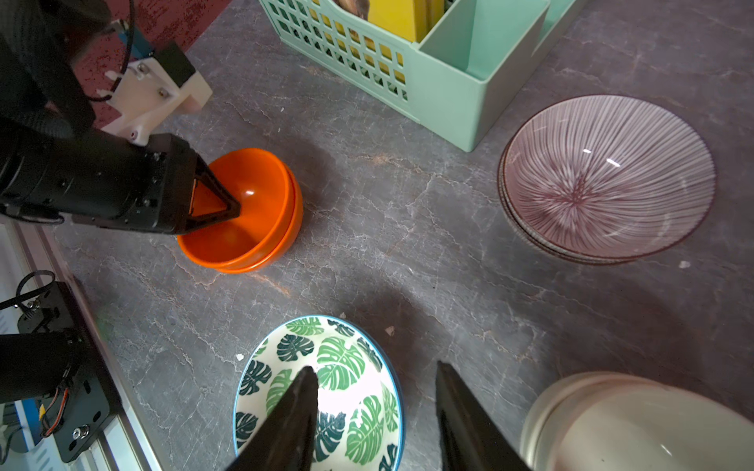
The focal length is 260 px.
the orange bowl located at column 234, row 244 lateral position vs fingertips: 14.1 centimeters left
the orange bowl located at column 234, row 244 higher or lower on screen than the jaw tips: higher
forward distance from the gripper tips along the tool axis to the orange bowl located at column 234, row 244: 17.0 centimeters
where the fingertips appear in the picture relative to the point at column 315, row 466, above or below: above
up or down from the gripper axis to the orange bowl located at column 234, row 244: down
